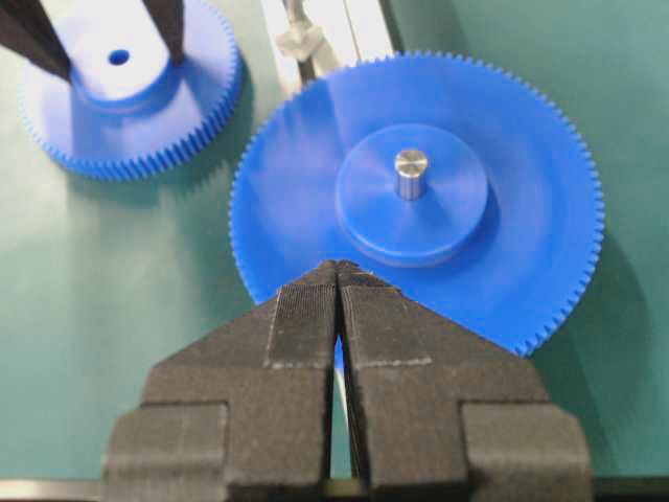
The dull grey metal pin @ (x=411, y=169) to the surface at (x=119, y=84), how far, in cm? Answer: 17 centimetres
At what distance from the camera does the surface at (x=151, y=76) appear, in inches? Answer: 13 inches
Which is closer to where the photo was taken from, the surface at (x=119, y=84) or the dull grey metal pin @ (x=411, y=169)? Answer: The dull grey metal pin @ (x=411, y=169)
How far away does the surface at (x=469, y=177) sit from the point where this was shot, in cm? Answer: 27 centimetres
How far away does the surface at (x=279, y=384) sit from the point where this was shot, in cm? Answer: 9 centimetres
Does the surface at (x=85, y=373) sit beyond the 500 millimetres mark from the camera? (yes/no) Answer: No
